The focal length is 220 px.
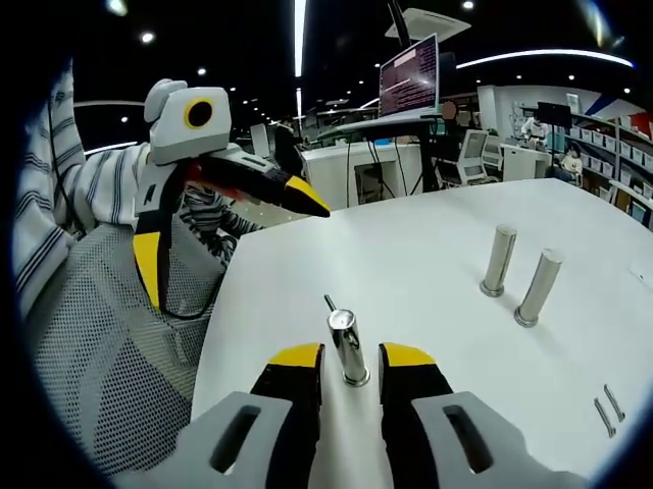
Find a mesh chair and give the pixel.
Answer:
(134, 337)

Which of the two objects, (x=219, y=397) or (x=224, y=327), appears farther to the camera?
(x=224, y=327)

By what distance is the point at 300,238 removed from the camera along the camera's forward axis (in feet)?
1.095

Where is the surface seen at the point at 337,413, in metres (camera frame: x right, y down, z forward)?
(-0.002, 0.102, 0.106)

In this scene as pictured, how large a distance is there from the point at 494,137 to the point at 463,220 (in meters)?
3.196

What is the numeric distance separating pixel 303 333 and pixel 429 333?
10.2 centimetres

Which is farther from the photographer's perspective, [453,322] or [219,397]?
[453,322]

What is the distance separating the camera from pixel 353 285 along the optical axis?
21.7 cm

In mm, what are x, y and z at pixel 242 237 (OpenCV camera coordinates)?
(-186, -22, 382)

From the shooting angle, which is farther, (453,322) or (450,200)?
(450,200)

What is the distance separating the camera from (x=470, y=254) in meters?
0.226

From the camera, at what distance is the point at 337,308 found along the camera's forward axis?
192 mm

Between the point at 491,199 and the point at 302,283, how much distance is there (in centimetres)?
41.9

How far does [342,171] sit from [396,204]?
1.463m

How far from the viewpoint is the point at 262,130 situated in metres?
4.726

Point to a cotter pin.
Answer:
(329, 302)

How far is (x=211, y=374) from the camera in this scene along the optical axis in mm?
134

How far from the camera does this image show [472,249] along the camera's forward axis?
0.771 feet

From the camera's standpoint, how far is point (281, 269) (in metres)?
0.264
